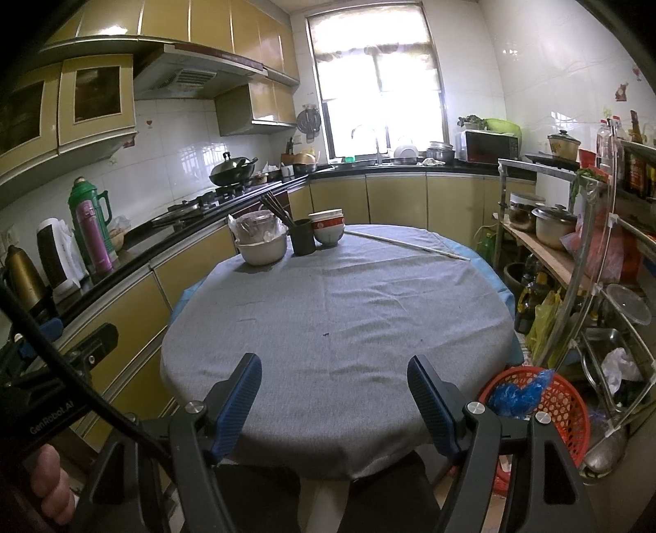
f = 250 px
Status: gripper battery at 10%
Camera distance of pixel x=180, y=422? 0.066 metres
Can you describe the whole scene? A round table with a grey cloth stands in a kitchen with yellowish cabinets, dark counters and white tiled walls, with a bright window at the back. A few bowls, a dark cup holding utensils and a long thin stick are on the far part of the table. A metal rack with pots and bottles is on the right, with a red basket below, and dark gripper arms reach in from the bottom.
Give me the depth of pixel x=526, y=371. 0.348 metres
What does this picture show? It shows a kitchen with a cloth-covered round table in the middle, seen from between the dark arms of a gripper rig.
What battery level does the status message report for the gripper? The gripper battery is at 10%.
